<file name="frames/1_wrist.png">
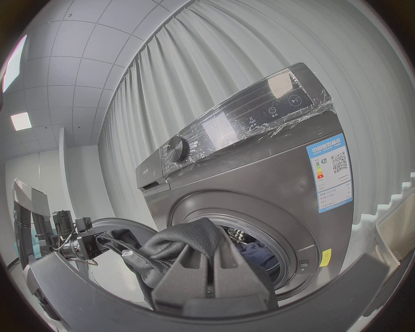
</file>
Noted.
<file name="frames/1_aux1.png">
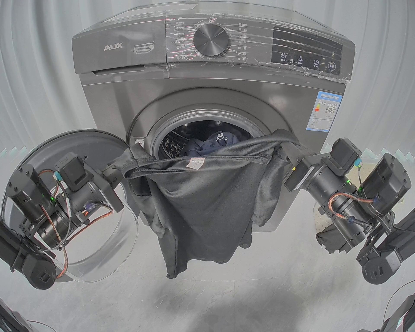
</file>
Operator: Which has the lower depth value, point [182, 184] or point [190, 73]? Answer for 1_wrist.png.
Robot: Point [182, 184] is nearer the lens.
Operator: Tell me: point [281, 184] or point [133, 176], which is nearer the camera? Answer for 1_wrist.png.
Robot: It's point [281, 184].
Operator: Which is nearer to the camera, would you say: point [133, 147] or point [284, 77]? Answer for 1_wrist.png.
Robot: Point [284, 77].
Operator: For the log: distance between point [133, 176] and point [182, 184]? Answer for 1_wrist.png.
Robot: Roughly 1.57 meters.
